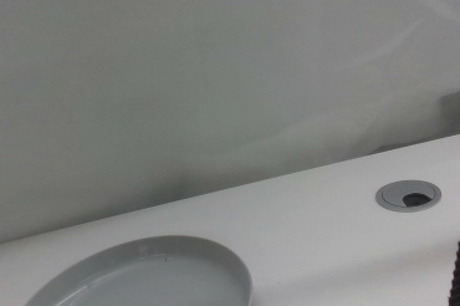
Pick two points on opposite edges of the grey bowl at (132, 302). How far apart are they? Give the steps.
True size: about 18.0 cm
Opposite edges: (34, 296), (250, 296)
Size in the image = 250 - 34 = 216 px
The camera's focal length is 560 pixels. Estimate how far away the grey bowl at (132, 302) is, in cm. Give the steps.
Depth = focal length * true size / size in the image = 560 * 18.0 / 216 = 46.7 cm
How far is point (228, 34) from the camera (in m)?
0.584
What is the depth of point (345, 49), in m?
0.617
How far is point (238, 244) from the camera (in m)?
0.509
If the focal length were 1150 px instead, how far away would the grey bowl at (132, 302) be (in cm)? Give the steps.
Depth = focal length * true size / size in the image = 1150 * 18.0 / 216 = 95.8 cm
